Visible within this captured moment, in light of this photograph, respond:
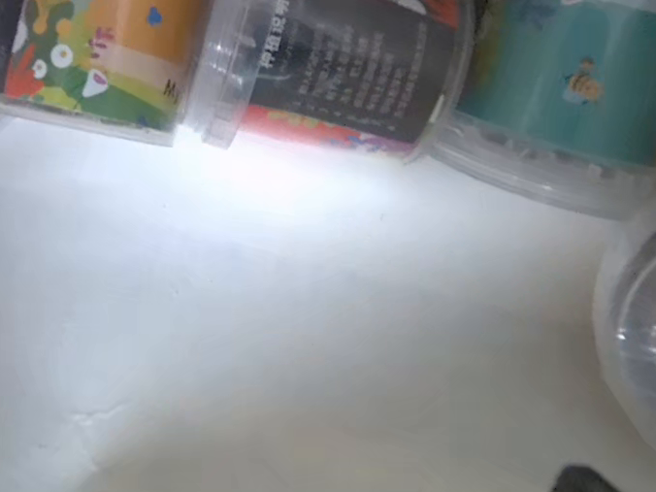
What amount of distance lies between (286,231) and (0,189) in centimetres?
10.1

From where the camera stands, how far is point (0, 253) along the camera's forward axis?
21.7cm

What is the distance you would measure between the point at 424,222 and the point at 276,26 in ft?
0.326

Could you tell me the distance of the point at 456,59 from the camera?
0.574 feet

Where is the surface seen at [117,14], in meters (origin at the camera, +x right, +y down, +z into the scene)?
(-0.051, -0.052, 0.146)

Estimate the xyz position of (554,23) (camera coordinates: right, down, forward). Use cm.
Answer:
(5.5, -5.2, 16.5)

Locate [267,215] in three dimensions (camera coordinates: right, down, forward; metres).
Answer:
(-0.022, -0.011, 0.227)

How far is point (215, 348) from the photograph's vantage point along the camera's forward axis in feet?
0.767

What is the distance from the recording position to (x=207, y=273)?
22.8 centimetres

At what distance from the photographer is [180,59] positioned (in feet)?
0.521

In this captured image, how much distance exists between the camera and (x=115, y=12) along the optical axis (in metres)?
0.146

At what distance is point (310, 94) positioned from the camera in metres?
0.168

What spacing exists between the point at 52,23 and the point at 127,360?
0.121 meters

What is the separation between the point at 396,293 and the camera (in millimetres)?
238

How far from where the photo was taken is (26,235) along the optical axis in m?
0.217

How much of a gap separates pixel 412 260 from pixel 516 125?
7.5 cm
